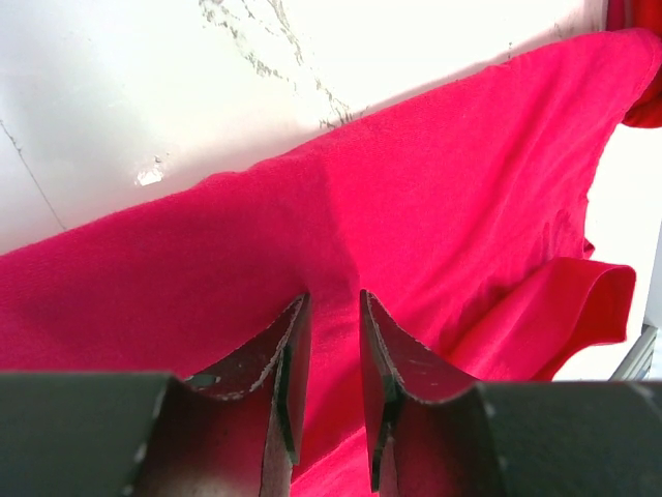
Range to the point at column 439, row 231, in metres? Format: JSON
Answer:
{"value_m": 0.181}
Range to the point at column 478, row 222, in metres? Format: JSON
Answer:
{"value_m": 0.197}
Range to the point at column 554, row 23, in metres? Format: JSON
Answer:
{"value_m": 0.216}
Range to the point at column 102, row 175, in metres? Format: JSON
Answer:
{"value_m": 0.102}
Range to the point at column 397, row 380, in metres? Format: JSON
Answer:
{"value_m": 0.071}
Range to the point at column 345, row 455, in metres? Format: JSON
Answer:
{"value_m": 0.178}
